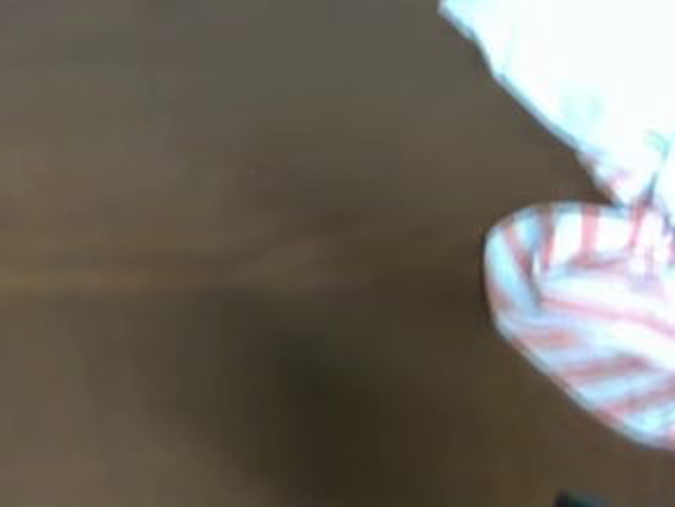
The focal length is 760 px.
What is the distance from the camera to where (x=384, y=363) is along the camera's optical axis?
40.8 centimetres

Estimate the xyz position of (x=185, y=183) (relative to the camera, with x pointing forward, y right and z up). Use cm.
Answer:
(45.7, -9.3, 4.3)

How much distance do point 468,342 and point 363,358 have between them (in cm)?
5.6

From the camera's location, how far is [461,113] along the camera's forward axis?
512 mm

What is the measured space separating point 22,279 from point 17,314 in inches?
0.90

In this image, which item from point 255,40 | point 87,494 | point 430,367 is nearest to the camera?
point 87,494

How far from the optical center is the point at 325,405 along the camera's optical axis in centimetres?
39.1

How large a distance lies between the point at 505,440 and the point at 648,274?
0.358 feet

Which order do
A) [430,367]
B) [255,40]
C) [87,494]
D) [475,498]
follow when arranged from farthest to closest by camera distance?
[255,40], [430,367], [475,498], [87,494]

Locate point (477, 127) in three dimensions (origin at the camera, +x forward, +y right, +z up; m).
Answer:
(0.507, 0.084, 0.079)

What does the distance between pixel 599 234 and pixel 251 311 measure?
0.18 m

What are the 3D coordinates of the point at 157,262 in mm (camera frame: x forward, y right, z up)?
(424, -103, -5)

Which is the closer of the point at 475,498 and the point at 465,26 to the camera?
the point at 475,498

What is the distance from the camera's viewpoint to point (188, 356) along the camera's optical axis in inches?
15.55

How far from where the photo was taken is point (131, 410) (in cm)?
37.4

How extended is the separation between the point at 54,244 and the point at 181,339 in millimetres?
98

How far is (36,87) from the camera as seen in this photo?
1.600 feet

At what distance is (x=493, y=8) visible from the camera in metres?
0.55

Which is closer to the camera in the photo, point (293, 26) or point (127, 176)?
point (127, 176)

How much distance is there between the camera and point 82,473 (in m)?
0.35

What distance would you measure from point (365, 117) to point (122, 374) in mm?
230

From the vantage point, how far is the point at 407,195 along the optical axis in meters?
0.47
